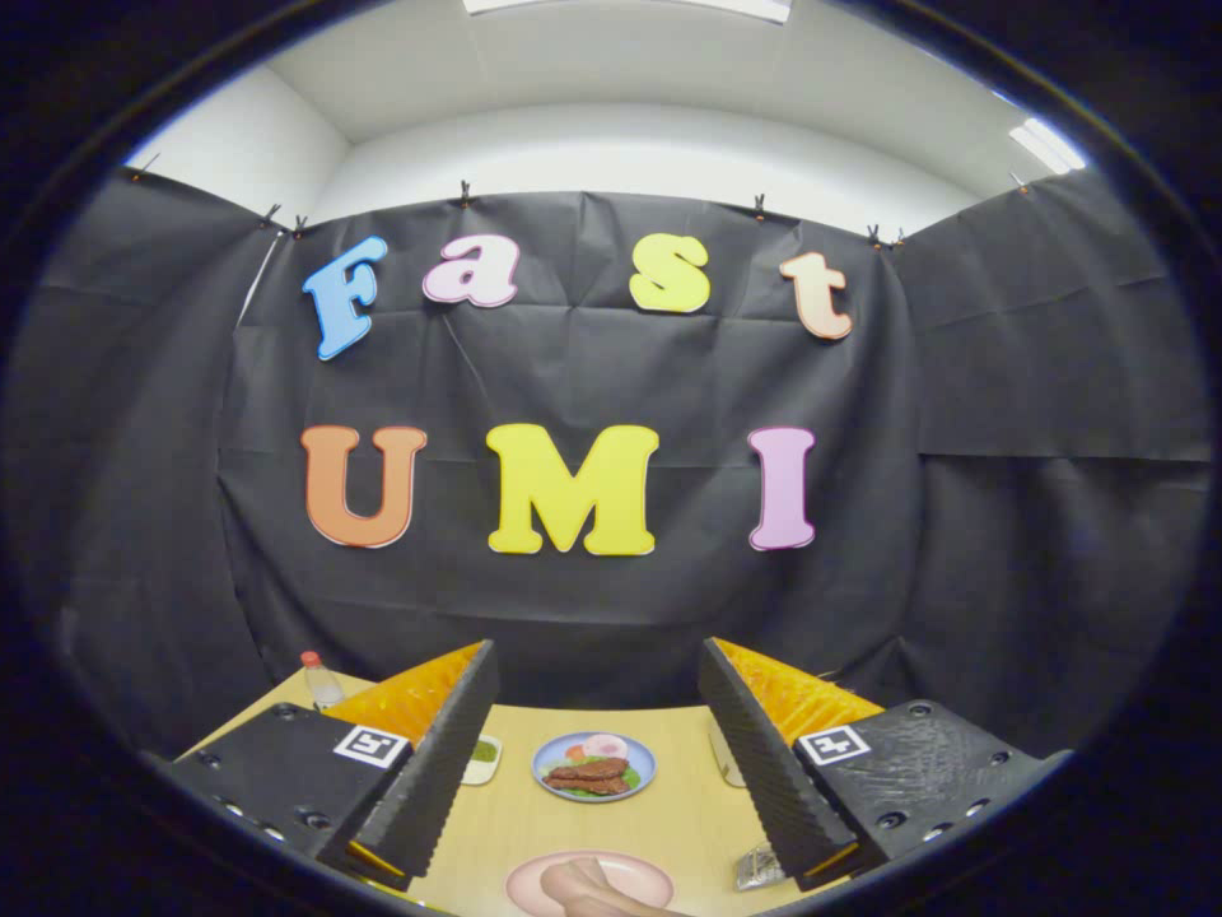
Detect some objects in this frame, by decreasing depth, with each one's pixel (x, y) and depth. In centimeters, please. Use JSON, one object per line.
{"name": "yellow letter M", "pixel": [609, 484], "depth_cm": 83.1}
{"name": "blue letter F", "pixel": [334, 288], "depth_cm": 76.7}
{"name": "orange letter U", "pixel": [329, 448], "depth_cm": 76.1}
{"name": "blue plate", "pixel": [549, 754], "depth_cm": 51.0}
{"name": "clear plastic bottle", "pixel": [326, 692], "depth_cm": 42.2}

